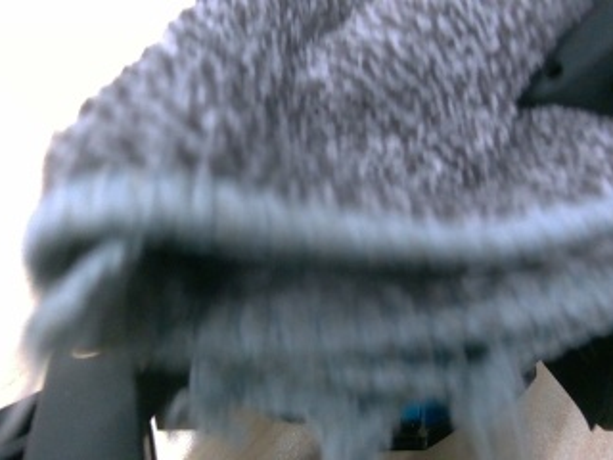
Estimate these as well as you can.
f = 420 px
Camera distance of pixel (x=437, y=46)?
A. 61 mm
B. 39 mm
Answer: A
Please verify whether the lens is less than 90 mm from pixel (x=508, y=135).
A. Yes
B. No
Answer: A
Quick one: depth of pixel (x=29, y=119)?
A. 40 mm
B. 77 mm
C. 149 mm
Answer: C
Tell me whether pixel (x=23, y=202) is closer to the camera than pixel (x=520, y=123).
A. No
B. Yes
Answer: A
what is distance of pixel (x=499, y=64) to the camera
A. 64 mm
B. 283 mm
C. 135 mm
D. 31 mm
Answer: A
